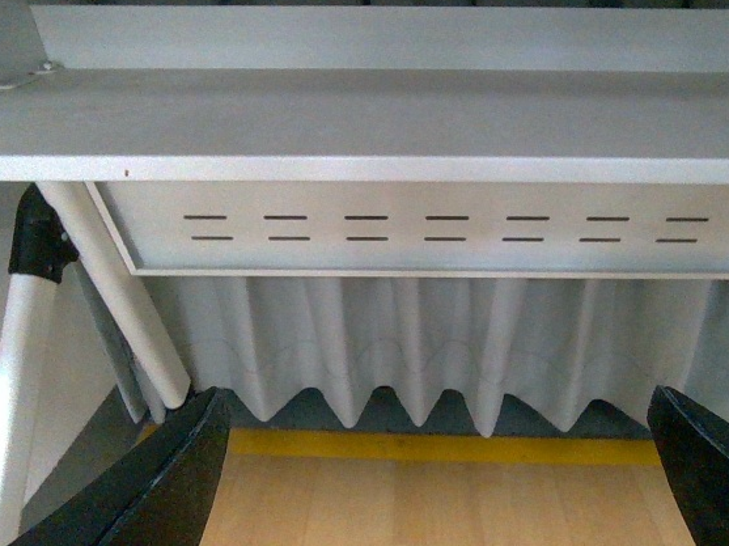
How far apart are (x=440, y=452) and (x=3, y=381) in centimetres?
55.3

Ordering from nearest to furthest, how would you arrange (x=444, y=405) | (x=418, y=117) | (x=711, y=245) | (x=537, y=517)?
(x=418, y=117)
(x=711, y=245)
(x=537, y=517)
(x=444, y=405)

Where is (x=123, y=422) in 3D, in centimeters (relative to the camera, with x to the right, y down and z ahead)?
(-33.8, 21.0, 74.0)

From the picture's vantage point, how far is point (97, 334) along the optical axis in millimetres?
683

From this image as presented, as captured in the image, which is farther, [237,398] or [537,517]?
[237,398]

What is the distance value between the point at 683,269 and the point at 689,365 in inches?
5.75

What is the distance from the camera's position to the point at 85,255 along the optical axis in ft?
1.69

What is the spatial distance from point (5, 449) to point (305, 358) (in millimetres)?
392

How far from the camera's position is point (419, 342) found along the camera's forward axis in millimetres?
699

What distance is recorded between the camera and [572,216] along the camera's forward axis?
1.733ft

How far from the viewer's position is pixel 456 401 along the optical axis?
0.79 metres

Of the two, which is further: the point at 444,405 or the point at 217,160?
the point at 444,405

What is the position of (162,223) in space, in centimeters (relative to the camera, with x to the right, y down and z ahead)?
(-21.2, -5.2, 55.8)

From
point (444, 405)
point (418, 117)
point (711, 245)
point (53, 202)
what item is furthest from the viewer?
point (444, 405)

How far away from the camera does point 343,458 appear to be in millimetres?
766

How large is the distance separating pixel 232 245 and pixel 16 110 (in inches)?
9.12

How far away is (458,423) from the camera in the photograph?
796 millimetres

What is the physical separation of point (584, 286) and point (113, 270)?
0.55 metres

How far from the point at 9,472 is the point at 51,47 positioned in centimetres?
40.6

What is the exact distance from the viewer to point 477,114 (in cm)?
41.5

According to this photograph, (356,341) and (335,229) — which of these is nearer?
(335,229)

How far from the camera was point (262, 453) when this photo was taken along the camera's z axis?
2.553 feet

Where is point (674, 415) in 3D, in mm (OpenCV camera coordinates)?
(54, 25, 89)
